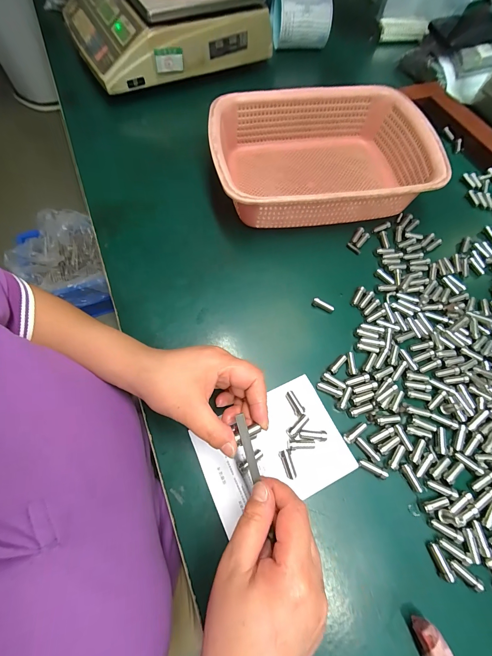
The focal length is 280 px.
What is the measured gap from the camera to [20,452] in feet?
0.57

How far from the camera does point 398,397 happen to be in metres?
0.31

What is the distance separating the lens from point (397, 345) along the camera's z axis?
1.104 feet

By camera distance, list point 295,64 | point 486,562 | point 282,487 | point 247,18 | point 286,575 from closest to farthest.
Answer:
point 286,575
point 282,487
point 486,562
point 247,18
point 295,64

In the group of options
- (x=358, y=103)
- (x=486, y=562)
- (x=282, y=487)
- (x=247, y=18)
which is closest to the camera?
(x=282, y=487)

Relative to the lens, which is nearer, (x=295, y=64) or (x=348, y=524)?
(x=348, y=524)

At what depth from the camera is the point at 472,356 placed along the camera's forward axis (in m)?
0.33

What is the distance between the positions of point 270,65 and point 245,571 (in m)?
0.84

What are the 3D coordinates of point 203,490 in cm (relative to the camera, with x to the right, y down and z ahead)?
(-4.0, 15.3, 26.8)

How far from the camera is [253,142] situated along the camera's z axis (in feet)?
1.53

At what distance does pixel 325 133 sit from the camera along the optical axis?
471mm

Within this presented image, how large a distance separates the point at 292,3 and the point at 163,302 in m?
0.66

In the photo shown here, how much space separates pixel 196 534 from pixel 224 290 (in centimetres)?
25.8

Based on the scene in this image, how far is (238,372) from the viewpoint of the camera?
0.23 meters

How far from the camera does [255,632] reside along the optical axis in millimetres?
158

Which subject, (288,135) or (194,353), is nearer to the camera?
(194,353)

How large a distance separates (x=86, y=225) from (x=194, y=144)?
2.310 feet

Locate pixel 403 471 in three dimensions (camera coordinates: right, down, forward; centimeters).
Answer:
(15.4, 14.1, 27.8)

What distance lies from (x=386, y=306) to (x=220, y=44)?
1.784 feet

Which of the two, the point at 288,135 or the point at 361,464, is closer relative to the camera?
the point at 361,464

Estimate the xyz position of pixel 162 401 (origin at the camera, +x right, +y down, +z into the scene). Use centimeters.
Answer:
(-6.6, 5.8, 22.3)

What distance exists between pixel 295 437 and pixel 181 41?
2.083 feet

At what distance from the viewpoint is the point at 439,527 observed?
26.3cm
